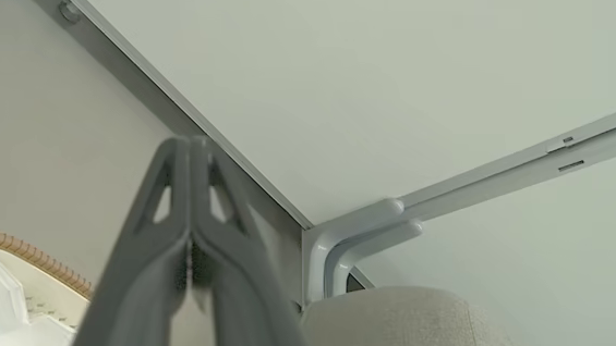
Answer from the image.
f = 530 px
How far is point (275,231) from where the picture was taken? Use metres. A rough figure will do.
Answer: Approximately 1.05 metres.
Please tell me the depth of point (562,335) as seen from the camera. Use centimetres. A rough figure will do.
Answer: Approximately 125 centimetres.
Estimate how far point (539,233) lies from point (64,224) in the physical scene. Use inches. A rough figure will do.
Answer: Approximately 32 inches.
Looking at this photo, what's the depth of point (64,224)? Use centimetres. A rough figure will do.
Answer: Approximately 62 centimetres.
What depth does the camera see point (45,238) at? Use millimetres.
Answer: Approximately 589 millimetres.
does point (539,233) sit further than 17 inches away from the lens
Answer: Yes.
